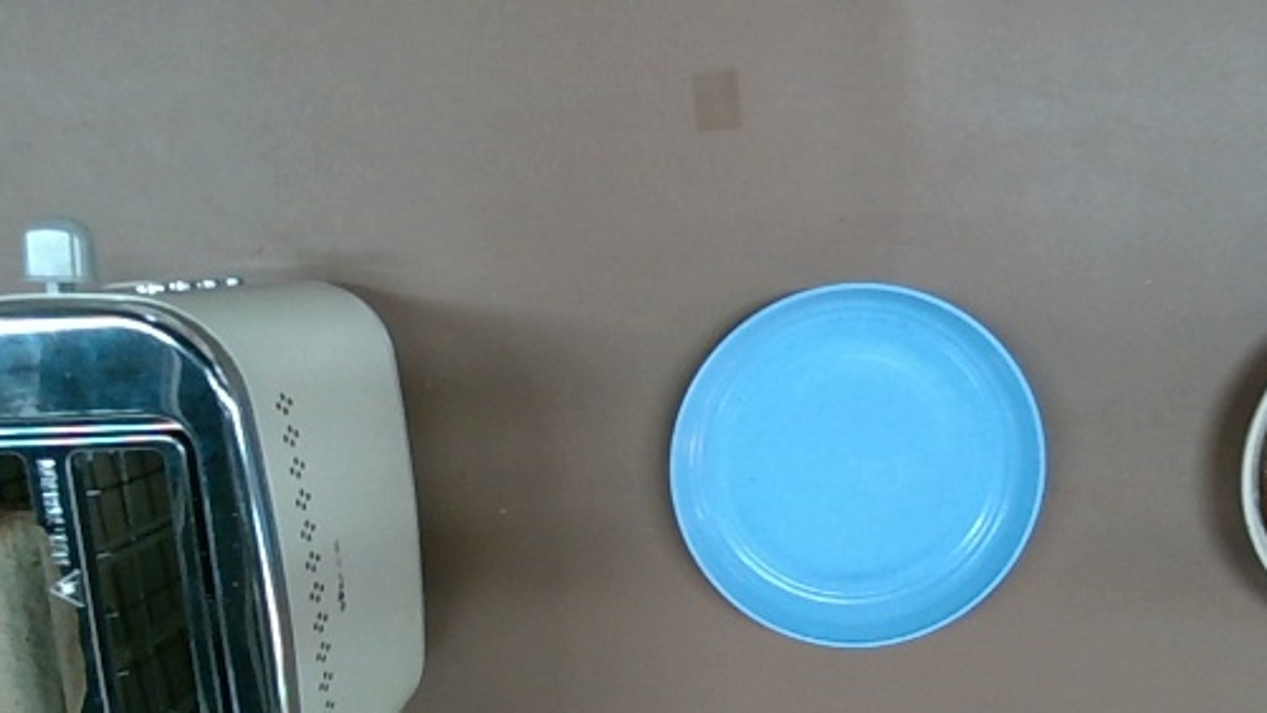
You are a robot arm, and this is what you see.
Which way should a virtual pan shift the view, left or right, so that the toaster drifts toward the edge?
right
Where should a highlight box go to cover the toaster, right or left?
left
